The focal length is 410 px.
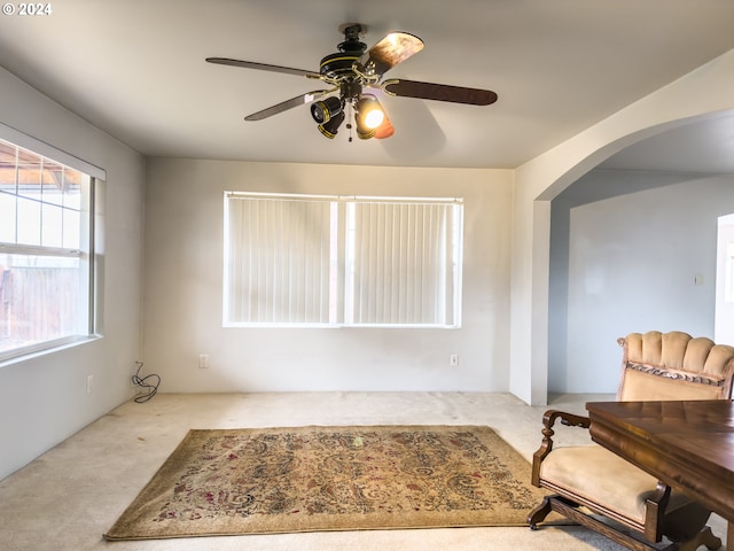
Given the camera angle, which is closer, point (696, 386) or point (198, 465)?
point (696, 386)

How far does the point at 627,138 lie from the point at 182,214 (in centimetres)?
393

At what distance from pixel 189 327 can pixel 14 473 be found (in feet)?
6.17

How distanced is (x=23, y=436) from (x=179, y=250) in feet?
6.80

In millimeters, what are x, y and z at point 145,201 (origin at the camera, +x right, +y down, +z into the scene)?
(-2253, -751, 4133)

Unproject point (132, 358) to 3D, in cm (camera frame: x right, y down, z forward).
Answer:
(-229, 81, 398)

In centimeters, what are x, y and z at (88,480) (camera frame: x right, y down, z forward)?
(-165, 121, 241)

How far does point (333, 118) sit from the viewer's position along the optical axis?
2043 mm

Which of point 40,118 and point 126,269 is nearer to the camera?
point 40,118

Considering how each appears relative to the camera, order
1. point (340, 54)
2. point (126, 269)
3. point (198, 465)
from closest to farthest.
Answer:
point (340, 54)
point (198, 465)
point (126, 269)

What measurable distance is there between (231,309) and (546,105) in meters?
3.38

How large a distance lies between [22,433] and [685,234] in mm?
6159

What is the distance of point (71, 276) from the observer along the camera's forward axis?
322 centimetres

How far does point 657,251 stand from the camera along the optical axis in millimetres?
4484

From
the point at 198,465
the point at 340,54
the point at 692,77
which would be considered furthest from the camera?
the point at 198,465

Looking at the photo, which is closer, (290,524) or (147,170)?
(290,524)

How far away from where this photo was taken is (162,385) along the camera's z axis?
4145mm

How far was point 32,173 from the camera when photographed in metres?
2.74

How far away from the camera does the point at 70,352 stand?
2998 millimetres

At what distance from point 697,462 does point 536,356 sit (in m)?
2.81

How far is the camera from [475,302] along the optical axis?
441 centimetres

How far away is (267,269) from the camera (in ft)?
13.9

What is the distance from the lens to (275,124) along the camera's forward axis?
3098 millimetres
